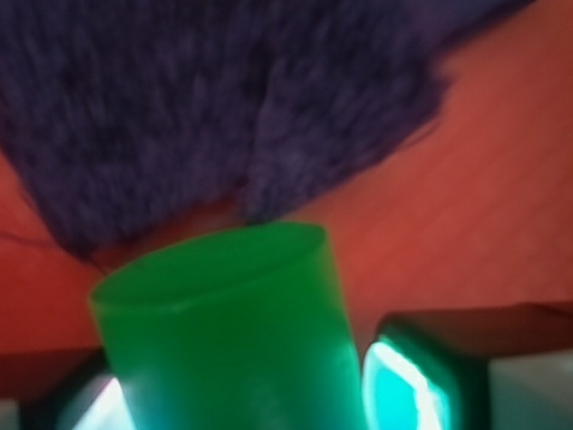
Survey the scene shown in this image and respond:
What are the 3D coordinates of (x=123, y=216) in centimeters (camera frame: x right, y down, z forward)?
(-2.6, 0.0, 6.1)

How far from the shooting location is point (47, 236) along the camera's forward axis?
71 mm

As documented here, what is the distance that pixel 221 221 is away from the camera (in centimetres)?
7.3

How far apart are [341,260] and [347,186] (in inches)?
0.58

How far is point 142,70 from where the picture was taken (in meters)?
0.056

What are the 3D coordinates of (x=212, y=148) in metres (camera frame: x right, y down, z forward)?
(-0.011, -0.010, 0.060)

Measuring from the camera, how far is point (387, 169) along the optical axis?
8.1 cm

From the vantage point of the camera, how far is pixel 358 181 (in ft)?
0.264

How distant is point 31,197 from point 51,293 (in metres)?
0.023

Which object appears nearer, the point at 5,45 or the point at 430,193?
the point at 5,45

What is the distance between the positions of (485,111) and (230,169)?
0.057m

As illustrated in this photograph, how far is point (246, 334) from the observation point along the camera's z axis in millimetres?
50

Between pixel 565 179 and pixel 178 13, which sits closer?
pixel 178 13

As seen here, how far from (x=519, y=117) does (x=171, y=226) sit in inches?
2.96

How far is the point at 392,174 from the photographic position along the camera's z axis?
0.268 ft

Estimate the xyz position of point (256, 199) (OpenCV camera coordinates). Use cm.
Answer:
(-0.5, -0.2, 6.5)

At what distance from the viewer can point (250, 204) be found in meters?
0.066

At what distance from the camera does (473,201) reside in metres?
0.085

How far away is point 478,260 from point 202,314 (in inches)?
2.54

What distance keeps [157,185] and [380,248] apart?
0.046m
